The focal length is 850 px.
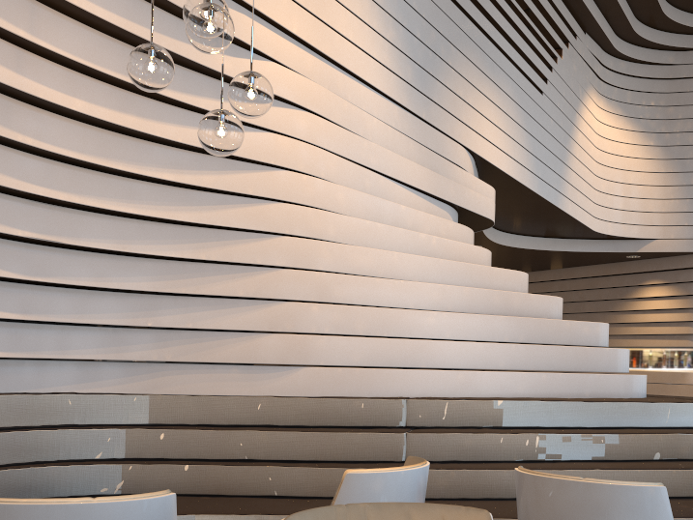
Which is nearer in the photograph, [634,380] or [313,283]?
[313,283]

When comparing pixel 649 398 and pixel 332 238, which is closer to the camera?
pixel 332 238

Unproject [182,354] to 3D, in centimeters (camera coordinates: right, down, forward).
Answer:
(-88, 51, 457)

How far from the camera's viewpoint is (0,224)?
12.2 ft

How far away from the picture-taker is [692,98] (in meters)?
11.7

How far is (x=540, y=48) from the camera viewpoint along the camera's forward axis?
29.6ft

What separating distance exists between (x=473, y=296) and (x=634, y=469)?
151cm

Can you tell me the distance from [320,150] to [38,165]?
5.59 ft

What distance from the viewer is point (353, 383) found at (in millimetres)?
4840

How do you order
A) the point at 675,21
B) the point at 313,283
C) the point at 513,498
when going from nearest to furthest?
the point at 513,498 < the point at 313,283 < the point at 675,21

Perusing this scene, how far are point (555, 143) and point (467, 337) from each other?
472 centimetres

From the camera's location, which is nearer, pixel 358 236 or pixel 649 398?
pixel 358 236

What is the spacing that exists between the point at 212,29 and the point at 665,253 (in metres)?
9.99

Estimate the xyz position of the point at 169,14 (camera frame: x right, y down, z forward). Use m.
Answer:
(-0.81, -1.12, 4.10)

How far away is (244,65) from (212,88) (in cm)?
22

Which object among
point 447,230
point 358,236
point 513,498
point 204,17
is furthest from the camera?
point 447,230

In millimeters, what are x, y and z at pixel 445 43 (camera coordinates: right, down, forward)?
(753, -1638, 6723)

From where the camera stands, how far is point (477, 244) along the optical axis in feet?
37.2

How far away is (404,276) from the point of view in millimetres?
5335

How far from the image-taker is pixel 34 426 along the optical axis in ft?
13.8

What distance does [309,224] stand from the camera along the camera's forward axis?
4875mm

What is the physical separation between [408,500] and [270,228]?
221cm

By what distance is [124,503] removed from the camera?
2.07 meters
